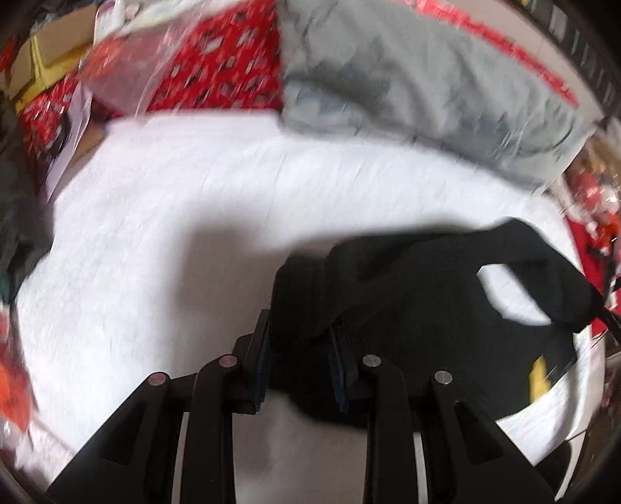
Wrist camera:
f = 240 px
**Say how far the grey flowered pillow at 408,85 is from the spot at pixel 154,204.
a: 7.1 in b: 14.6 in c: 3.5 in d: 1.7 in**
b

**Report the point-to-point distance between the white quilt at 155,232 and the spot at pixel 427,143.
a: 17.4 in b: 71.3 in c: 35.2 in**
a

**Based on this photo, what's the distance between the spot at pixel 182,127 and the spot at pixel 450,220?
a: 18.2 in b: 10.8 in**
a

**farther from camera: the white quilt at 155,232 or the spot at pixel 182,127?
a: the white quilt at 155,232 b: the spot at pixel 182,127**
b

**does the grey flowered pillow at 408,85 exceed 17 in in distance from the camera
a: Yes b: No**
b

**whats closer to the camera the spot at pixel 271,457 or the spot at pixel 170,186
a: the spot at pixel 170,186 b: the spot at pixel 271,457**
b

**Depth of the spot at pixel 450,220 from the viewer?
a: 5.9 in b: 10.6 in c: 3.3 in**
b

